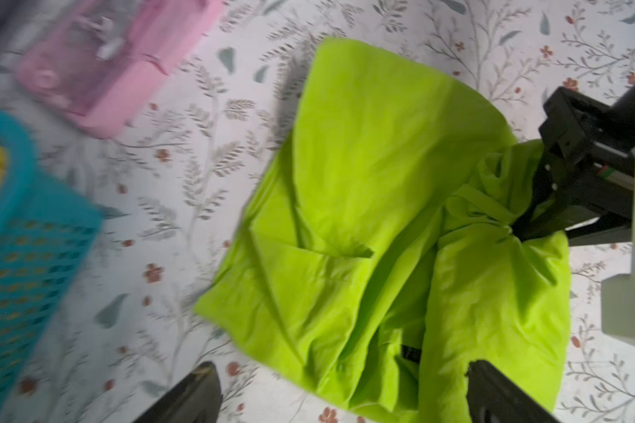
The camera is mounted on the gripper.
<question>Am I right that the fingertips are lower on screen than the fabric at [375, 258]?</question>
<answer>Yes.</answer>
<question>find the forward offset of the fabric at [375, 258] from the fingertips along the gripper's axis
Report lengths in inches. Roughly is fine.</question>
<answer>The fabric at [375, 258] is 5in ahead.</answer>
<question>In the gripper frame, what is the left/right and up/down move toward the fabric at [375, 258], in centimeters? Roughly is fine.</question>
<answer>The gripper should go 3cm right and 4cm down.</answer>
